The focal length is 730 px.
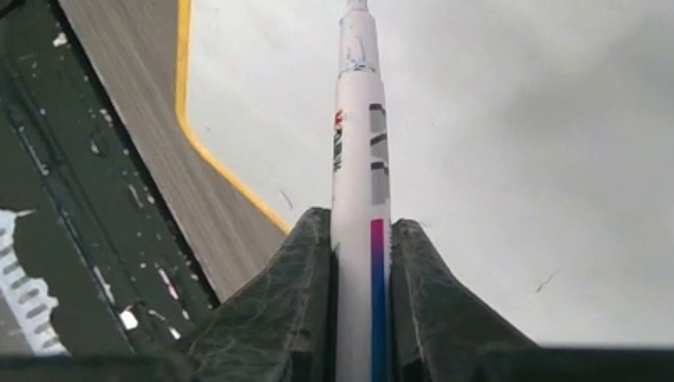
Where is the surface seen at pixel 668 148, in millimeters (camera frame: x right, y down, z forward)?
(90, -12, 192)

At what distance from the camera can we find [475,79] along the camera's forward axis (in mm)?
227

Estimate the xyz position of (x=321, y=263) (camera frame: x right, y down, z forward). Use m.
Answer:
(-0.002, 0.011, 0.116)

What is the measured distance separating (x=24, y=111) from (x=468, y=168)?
12.71 inches

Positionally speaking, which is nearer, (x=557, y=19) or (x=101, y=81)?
(x=557, y=19)

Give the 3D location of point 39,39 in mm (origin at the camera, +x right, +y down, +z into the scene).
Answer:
(-185, -95, 458)

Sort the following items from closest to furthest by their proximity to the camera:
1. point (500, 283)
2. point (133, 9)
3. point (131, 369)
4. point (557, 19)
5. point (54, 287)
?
point (131, 369) → point (557, 19) → point (500, 283) → point (133, 9) → point (54, 287)

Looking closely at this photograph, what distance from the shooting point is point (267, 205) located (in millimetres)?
408

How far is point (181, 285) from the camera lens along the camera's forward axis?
0.454m

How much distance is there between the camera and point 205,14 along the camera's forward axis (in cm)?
32.3

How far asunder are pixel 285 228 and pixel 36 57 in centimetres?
19.9

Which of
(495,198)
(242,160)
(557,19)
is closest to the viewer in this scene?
(557,19)

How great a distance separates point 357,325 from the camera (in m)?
0.105

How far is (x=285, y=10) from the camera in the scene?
0.278 meters

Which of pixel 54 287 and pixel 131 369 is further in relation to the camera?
pixel 54 287

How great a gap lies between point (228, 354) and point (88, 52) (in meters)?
0.408

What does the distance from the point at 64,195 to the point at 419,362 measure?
1.409ft

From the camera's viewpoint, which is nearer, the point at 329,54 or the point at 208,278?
the point at 329,54

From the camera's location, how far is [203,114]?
39.4 centimetres

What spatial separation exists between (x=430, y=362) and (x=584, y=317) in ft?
0.698

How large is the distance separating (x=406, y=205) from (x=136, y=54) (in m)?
0.221

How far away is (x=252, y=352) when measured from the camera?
8.2 centimetres

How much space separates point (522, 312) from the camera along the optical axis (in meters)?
0.297
